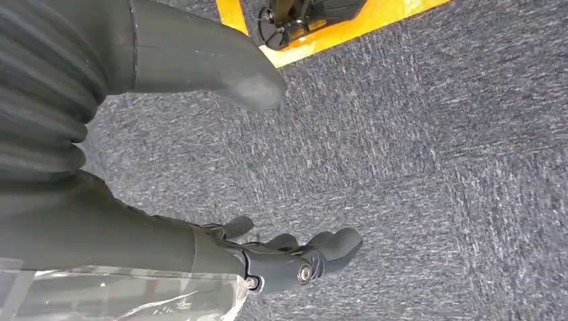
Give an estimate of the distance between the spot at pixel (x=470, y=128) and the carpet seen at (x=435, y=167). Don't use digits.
ten centimetres
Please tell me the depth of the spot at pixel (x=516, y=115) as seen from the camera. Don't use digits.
fifty-one centimetres
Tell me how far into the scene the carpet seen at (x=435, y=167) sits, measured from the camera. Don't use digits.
fifty-eight centimetres
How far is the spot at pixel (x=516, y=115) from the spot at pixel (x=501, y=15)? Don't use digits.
eighteen centimetres
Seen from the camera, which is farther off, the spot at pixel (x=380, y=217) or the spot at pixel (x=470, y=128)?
the spot at pixel (x=380, y=217)
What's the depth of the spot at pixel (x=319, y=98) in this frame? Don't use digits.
sixty-five centimetres
